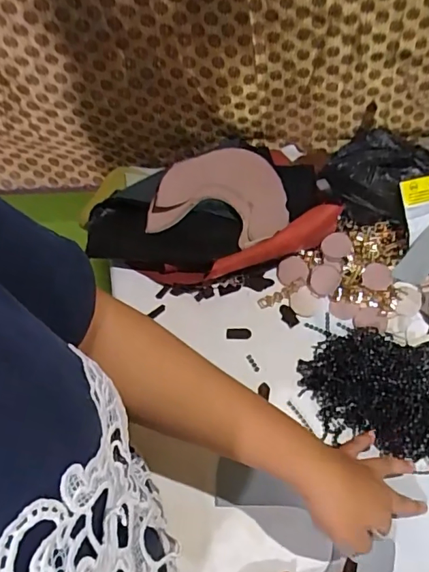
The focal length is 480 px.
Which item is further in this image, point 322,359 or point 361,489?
point 322,359

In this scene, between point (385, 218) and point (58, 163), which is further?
point (58, 163)

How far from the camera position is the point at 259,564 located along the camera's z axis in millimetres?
413

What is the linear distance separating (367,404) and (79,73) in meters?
0.516

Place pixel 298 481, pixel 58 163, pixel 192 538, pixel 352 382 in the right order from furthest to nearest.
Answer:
pixel 58 163, pixel 352 382, pixel 192 538, pixel 298 481

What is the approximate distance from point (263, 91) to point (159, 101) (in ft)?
0.455

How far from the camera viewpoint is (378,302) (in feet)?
1.780

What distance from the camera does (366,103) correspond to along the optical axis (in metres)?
0.673

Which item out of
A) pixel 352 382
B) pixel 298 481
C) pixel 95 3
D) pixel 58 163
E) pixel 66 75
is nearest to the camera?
pixel 298 481

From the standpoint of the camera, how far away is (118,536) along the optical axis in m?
0.237

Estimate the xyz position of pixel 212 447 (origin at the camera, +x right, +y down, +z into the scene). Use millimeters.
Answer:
(-1, 125, 362)

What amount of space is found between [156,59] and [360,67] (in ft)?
0.854

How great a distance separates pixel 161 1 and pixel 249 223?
270 mm

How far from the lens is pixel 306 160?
67.8 cm

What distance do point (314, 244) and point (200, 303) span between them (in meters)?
0.156

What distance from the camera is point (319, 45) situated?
0.594m

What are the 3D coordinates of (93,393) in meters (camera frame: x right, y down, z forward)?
(-0.058, 0.053, 0.228)

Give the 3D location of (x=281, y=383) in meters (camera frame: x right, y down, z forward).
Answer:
(0.072, 0.106, 0.509)

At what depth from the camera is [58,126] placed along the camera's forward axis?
2.204ft

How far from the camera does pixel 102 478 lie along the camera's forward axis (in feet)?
0.687

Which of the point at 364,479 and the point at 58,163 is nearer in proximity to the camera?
the point at 364,479

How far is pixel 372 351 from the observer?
0.509m

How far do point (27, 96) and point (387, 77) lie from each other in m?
0.469
